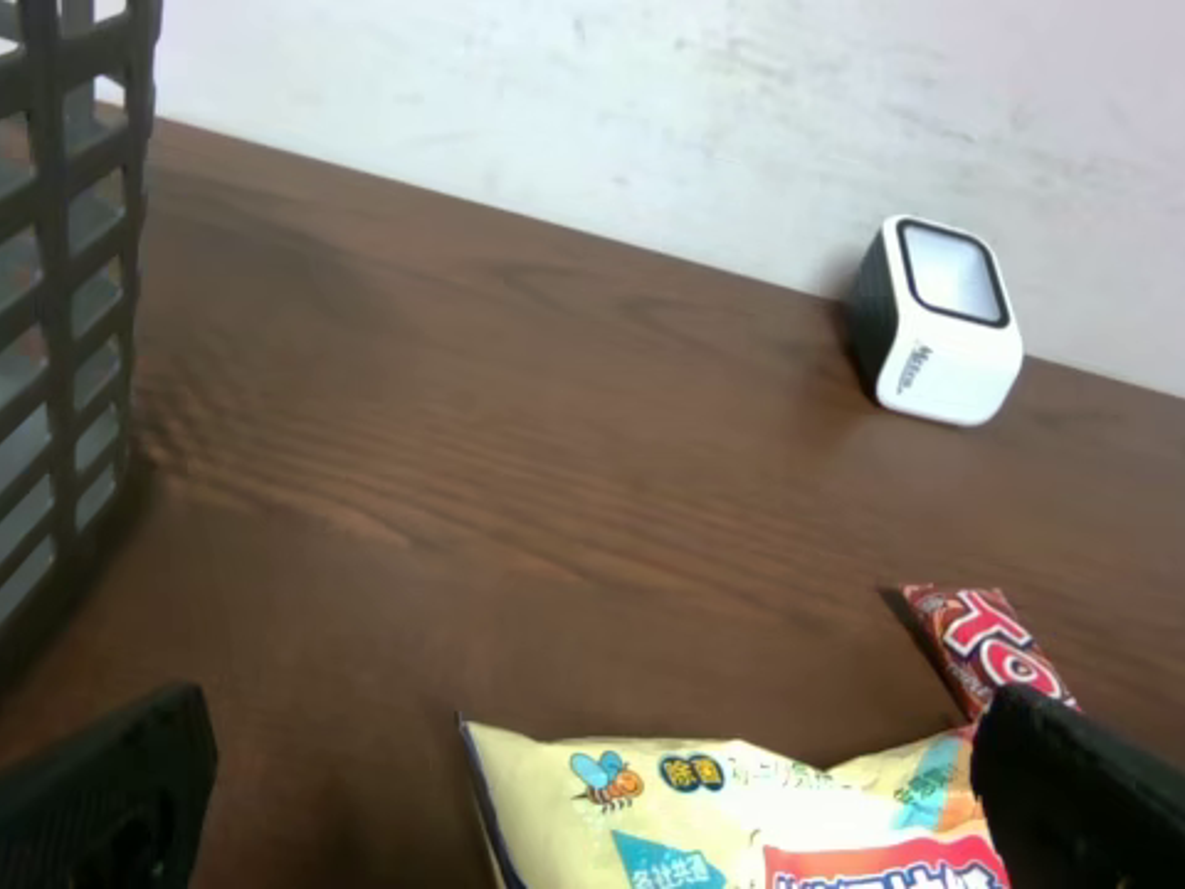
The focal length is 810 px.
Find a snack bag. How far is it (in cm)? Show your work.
Pixel: (986, 653)
Opposite edges: (943, 675), (1020, 625)
Size in pixels = sqrt((1020 - 943)**2 + (675 - 625)**2) = 92 px
Physical size ~ 3.9 cm
Distance from the camera = focal length * physical size / size in pixels = 810 * 3.9 / 92 = 34.3 cm
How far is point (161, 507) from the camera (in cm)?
28.9
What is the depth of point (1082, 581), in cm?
41.9
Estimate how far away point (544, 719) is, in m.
0.268
